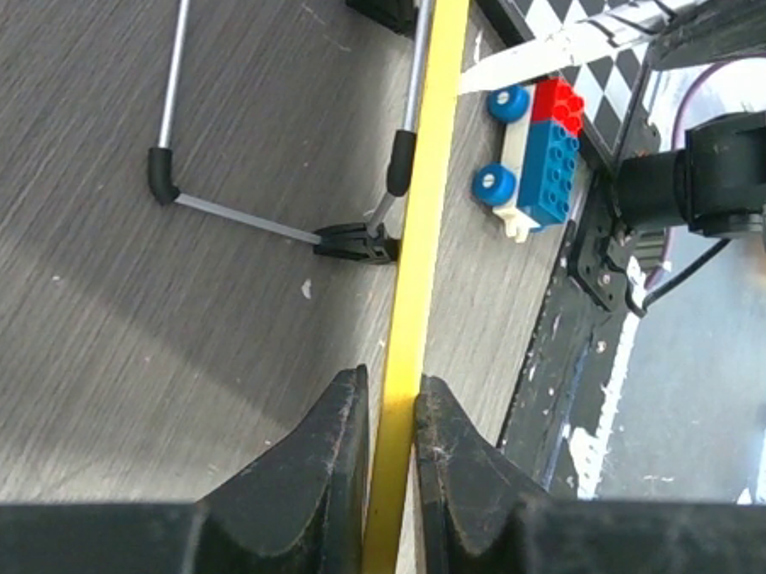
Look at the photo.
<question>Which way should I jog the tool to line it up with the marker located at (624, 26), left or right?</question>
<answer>For alignment with the marker located at (624, 26), the direction of travel is right.</answer>
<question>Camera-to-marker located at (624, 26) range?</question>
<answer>The distance between the lens and the marker located at (624, 26) is 17.0 cm.</answer>
